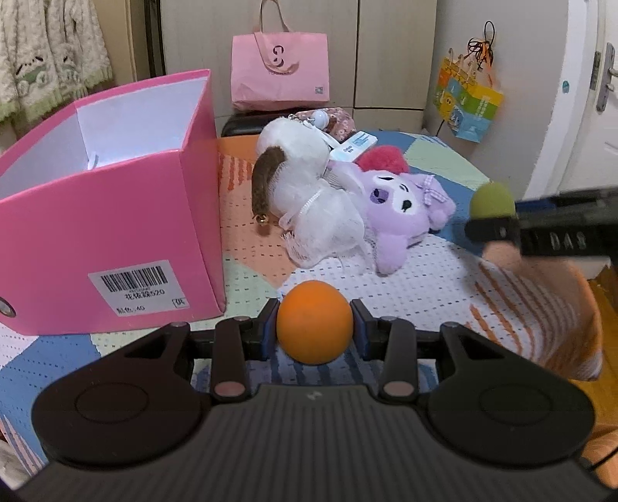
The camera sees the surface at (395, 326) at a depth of 10.6 cm.
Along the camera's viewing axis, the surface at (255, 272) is 20.1 cm out.
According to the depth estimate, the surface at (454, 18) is 77.3 cm from the camera.
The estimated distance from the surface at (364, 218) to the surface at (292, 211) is 5.2 cm.
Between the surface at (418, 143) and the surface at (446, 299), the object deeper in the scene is the surface at (418, 143).
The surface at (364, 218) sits 20.5 cm from the camera.
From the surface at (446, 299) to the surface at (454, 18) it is 117.1 cm.
